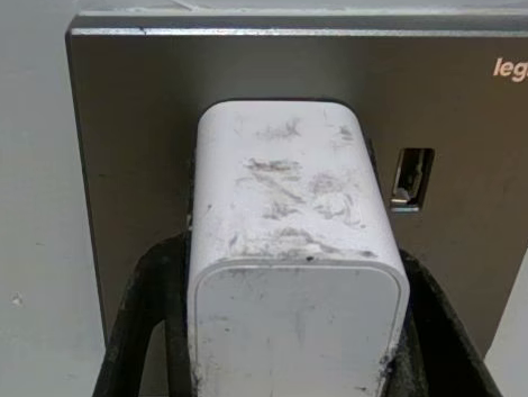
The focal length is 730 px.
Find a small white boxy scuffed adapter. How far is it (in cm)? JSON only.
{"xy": [298, 289], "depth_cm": 10.1}
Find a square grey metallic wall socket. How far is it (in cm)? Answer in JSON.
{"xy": [457, 83], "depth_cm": 12.3}
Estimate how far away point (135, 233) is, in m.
0.145
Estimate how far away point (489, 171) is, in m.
0.136
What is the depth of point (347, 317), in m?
0.104
